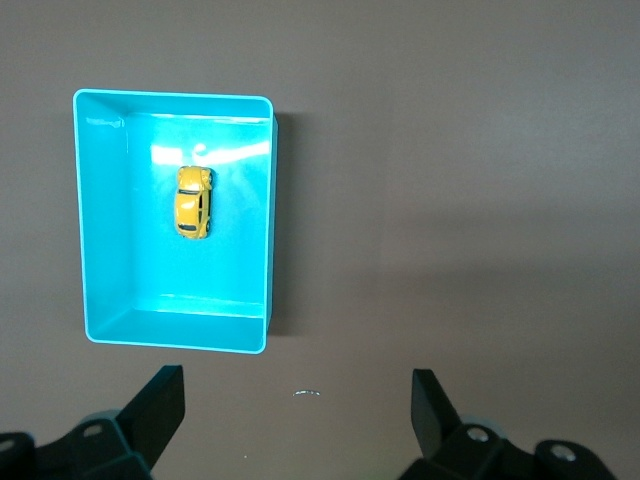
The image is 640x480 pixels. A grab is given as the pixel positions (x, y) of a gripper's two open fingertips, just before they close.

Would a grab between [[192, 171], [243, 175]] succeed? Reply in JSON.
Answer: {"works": false, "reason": "finger_hits_object"}

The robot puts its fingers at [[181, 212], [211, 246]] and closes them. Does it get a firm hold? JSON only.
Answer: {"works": false, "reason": "finger_hits_object"}

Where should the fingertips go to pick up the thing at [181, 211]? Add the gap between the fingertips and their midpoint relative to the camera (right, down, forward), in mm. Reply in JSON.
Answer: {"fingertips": [[169, 205], [224, 201]], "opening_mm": 81, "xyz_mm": [-184, -59, 563]}

